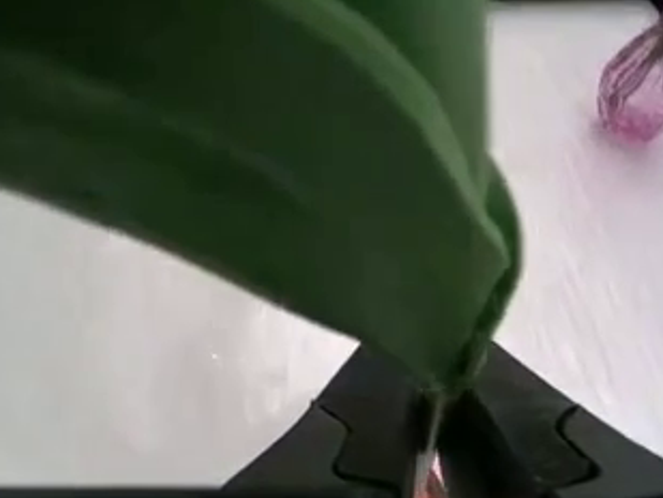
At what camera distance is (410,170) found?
70mm

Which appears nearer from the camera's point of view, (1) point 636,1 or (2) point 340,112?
(2) point 340,112

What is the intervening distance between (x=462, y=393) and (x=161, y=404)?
0.28 m

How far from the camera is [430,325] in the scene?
0.08m

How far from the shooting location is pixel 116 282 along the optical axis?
0.38m

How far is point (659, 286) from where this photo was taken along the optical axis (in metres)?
0.40

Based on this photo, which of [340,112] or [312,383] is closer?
[340,112]

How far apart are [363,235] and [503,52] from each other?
1.649 ft

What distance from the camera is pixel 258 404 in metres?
0.34

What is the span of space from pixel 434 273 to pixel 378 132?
0.063ft

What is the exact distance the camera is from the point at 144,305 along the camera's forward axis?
373mm

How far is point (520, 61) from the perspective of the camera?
52.8 centimetres

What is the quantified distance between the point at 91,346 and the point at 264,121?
0.32 m

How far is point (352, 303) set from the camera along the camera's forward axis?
79 mm

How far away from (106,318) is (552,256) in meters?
0.26

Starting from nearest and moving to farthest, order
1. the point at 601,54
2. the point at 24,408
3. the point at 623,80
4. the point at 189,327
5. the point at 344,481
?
the point at 344,481 → the point at 24,408 → the point at 189,327 → the point at 623,80 → the point at 601,54

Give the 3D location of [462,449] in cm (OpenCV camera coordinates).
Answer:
(1.5, 2.4, 8.2)

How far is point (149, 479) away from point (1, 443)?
0.07 metres

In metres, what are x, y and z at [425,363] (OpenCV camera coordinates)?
(0.011, 0.014, 0.084)

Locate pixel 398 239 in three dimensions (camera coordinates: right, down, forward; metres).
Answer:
(0.007, -0.001, 0.074)

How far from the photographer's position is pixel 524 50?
53.8 cm

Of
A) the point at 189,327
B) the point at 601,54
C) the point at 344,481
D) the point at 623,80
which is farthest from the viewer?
the point at 601,54
